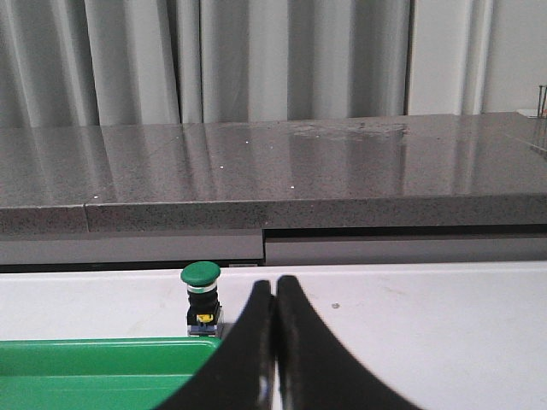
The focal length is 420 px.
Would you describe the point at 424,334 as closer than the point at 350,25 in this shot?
Yes

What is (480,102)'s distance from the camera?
3.572 feet

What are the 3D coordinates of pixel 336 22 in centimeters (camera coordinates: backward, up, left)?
(-106.9, 43.5, -16.5)

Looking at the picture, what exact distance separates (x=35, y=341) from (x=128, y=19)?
90.2 centimetres

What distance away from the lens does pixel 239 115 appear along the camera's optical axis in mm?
1176

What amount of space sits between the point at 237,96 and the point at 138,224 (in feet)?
2.275

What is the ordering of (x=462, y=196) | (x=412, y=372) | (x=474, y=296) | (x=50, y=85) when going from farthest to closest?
(x=50, y=85)
(x=462, y=196)
(x=474, y=296)
(x=412, y=372)

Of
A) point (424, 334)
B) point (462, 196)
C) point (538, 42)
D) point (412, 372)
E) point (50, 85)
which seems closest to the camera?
point (412, 372)

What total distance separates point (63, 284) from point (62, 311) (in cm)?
6.5

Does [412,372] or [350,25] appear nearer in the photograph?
[412,372]

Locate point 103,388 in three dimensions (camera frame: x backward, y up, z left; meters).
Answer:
(-0.376, -0.171, 0.148)

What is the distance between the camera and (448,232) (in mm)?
557

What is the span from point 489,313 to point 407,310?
0.282ft

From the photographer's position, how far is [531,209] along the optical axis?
52.0cm

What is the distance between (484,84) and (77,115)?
3.539ft

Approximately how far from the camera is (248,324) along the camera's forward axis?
0.088 m

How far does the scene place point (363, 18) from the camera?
3.501ft

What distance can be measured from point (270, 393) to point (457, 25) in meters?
1.163

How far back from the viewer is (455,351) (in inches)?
15.95

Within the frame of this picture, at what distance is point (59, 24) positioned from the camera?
108.1 centimetres

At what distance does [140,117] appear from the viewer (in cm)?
116.5

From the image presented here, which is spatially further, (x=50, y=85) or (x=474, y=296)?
(x=50, y=85)

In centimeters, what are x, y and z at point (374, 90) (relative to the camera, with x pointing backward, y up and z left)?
(-113.4, 28.2, -27.9)
